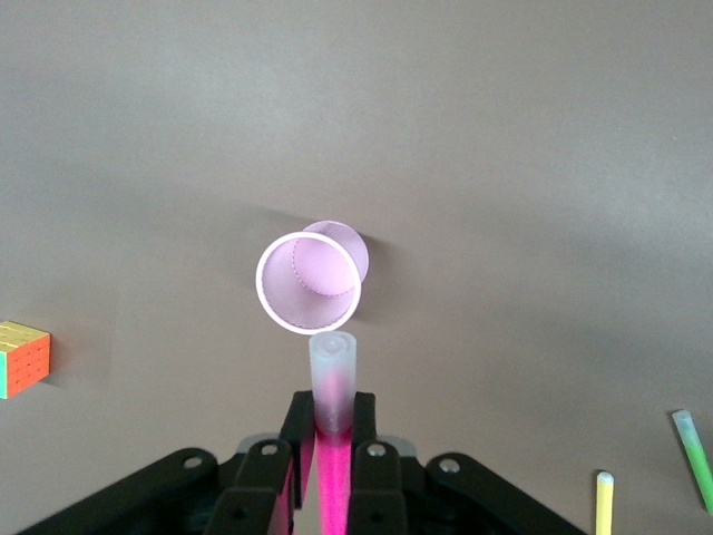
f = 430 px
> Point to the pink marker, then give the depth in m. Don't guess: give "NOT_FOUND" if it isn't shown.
(332, 385), 0.145 m
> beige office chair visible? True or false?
False
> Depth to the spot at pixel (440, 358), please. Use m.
From the lens, the spot at pixel (440, 358) is about 0.467 m away.
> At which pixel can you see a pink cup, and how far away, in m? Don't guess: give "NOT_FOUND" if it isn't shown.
(269, 302), 0.377 m
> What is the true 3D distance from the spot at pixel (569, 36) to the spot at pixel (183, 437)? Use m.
Going straight from the spot at pixel (569, 36) to the spot at pixel (183, 437) covers 0.603 m.
